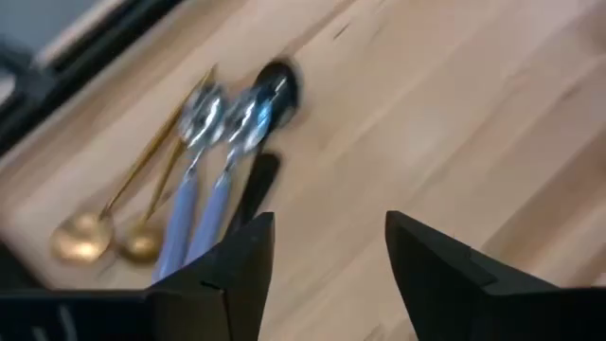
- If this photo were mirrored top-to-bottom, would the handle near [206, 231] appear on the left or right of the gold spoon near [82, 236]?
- right
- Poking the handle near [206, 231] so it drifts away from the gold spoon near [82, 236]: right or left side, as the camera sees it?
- left
